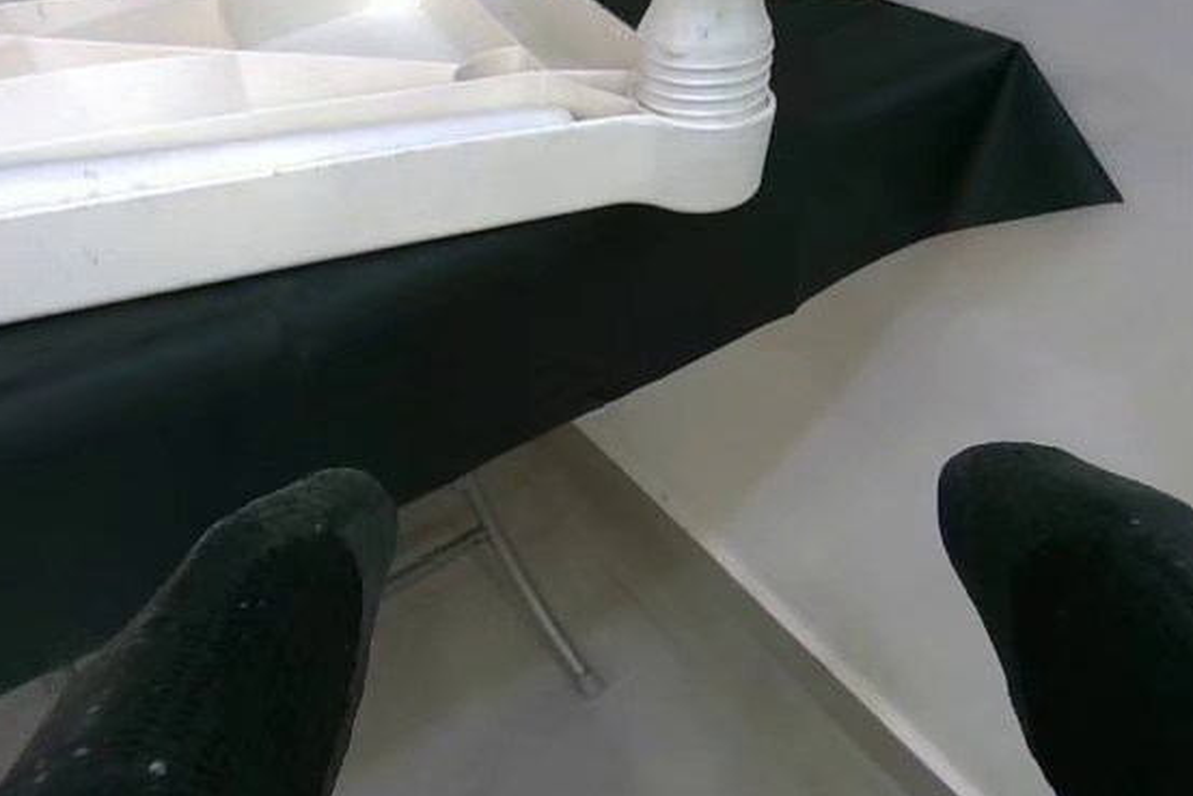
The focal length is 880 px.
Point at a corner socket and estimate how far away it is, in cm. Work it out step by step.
Position in the image: (704, 67)
Edges: (653, 0), (765, 4)
Apparent size = √((765 − 653)² + (4 − 0)²) = 112 px
Actual size ≈ 4.0 cm
Depth = focal length × actual size / apparent size = 880 × 4.0 / 112 = 31.4 cm
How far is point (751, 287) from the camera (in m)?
0.423
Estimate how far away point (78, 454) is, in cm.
26.1
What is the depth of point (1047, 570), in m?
0.079
